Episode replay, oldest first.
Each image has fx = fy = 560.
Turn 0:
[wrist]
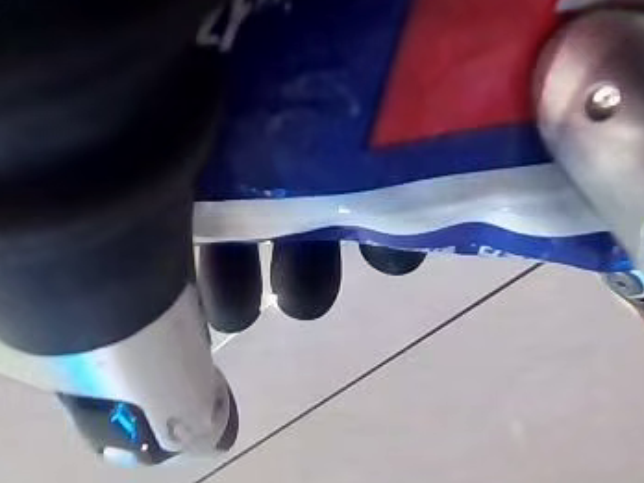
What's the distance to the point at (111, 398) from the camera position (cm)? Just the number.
9.0

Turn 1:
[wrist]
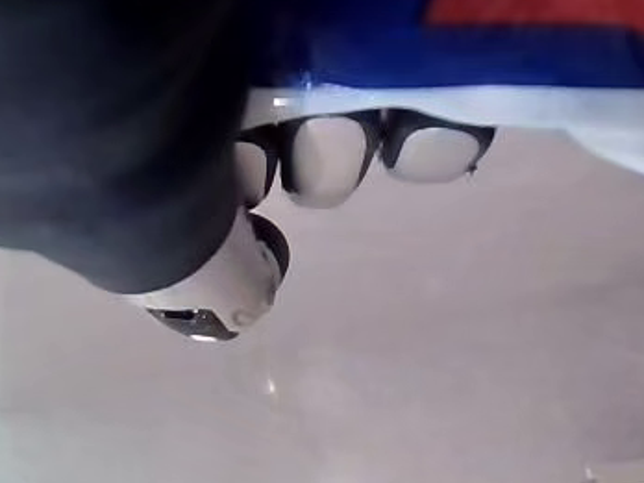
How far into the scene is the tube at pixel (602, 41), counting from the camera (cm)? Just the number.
7.6

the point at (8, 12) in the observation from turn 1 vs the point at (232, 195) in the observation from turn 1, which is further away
point at (232, 195) in the observation from turn 1

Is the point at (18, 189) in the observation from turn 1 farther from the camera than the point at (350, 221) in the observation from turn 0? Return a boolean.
False

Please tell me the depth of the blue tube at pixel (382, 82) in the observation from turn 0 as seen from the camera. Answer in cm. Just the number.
8.3

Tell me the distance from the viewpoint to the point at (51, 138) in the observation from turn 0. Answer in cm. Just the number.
5.5

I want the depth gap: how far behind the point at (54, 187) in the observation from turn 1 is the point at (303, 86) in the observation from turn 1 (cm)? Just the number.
2.1

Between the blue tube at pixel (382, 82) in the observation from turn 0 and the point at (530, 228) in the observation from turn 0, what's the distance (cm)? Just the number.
5.0

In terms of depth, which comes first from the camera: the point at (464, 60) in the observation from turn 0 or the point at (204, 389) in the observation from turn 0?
point at (464, 60) in the observation from turn 0

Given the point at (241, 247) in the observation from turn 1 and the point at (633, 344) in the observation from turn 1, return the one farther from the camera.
point at (633, 344) in the observation from turn 1

